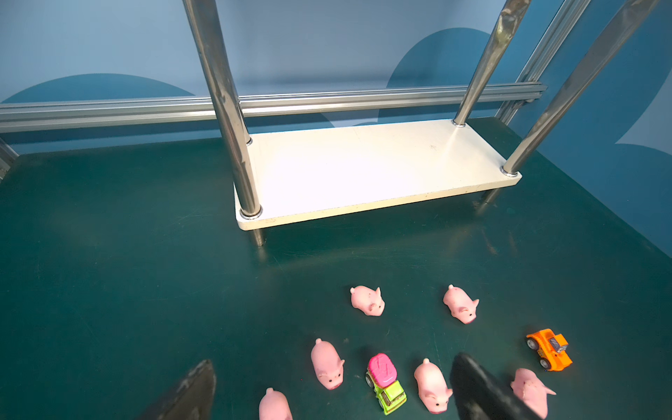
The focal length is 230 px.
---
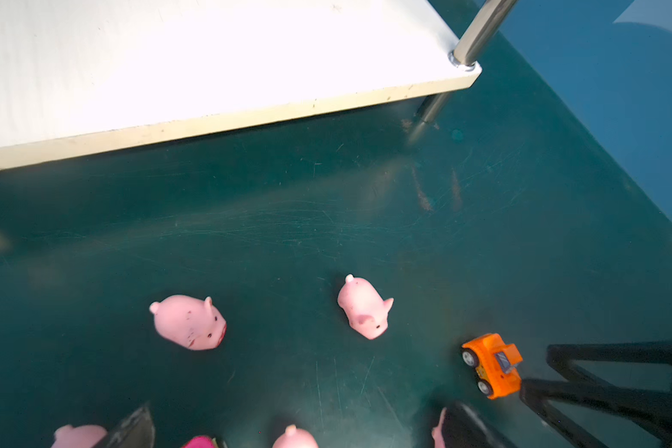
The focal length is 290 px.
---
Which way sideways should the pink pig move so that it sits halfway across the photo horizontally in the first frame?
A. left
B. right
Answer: A
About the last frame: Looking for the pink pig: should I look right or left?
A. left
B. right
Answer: A
